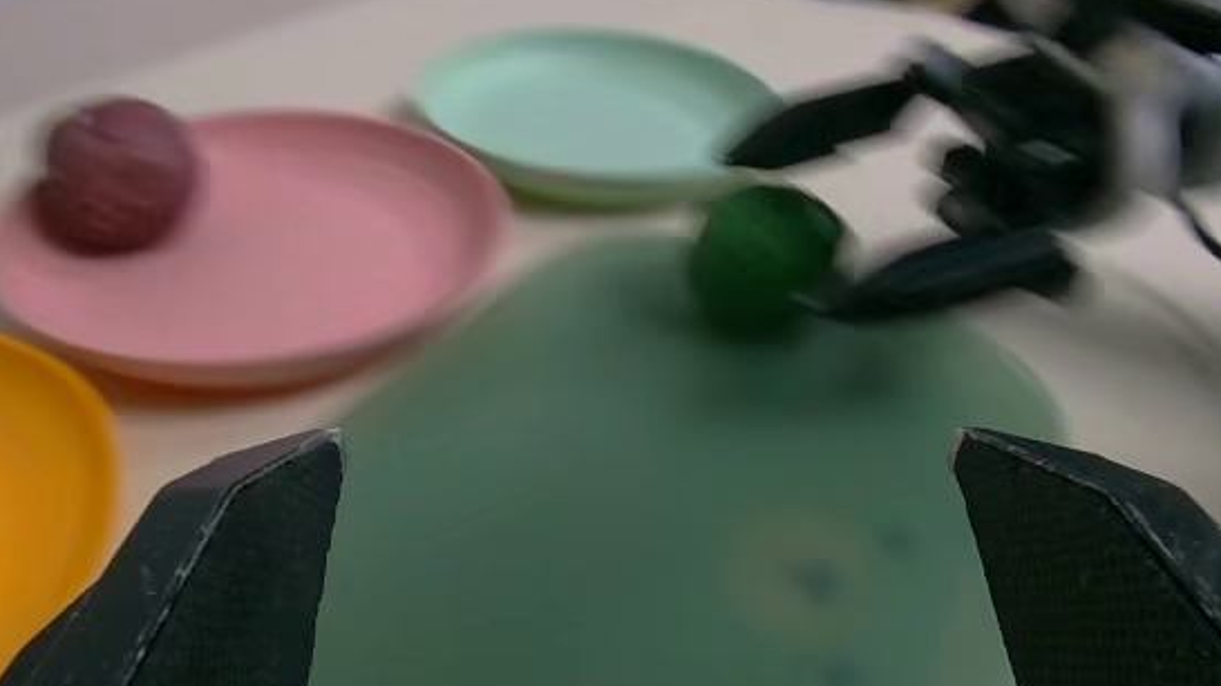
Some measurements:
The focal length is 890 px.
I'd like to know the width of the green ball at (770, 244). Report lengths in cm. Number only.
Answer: 4.3
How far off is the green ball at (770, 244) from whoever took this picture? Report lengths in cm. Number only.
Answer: 29.9
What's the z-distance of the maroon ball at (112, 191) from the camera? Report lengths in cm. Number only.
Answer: 33.6
